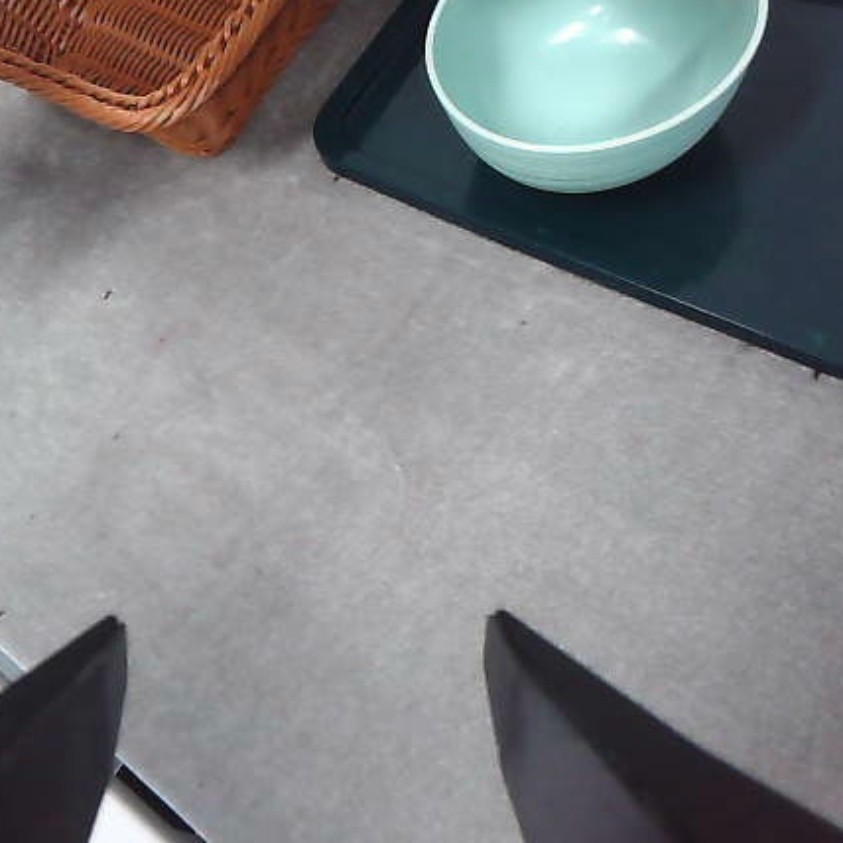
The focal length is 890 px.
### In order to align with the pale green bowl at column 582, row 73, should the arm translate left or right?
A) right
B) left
A

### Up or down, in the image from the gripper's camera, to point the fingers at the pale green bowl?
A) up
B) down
A

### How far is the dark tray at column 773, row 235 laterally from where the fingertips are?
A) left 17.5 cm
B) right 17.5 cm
B

